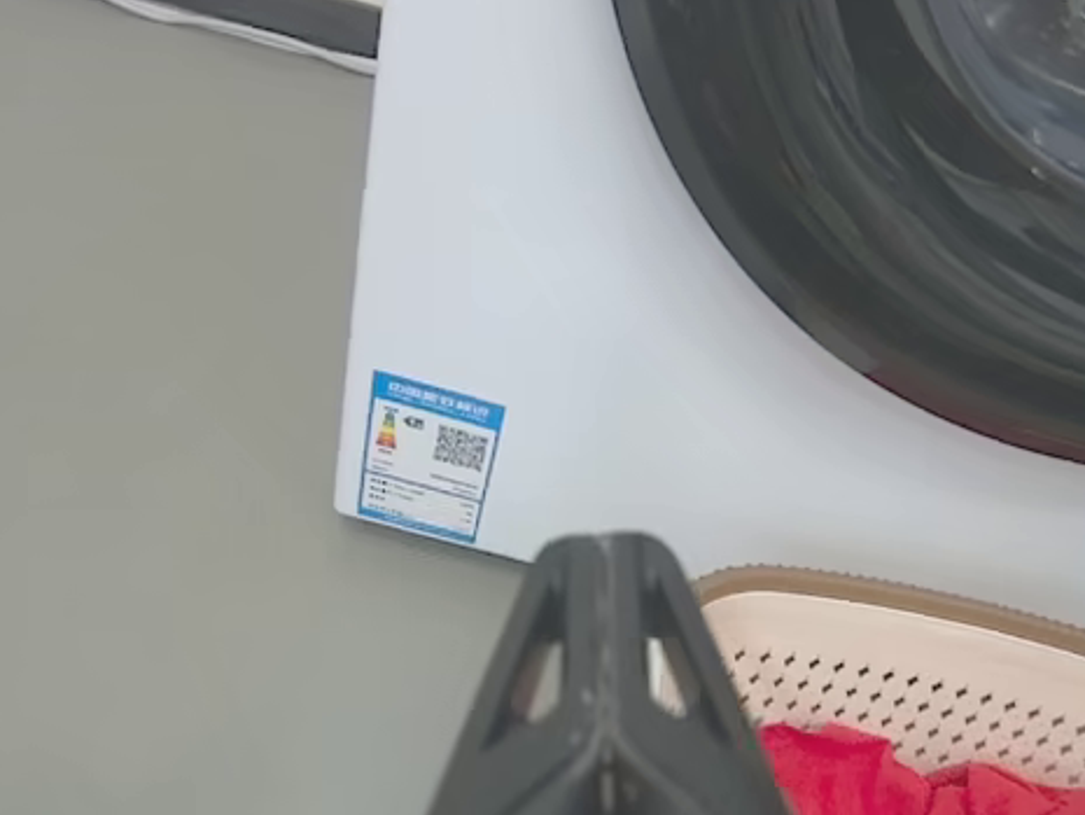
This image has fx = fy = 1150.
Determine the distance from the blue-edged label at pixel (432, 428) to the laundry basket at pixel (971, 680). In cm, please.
~29.1 centimeters
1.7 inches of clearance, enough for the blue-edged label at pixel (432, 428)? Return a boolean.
false
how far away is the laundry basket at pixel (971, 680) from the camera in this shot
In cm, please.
~54.7 centimeters
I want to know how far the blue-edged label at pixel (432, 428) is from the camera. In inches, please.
~22.9 inches
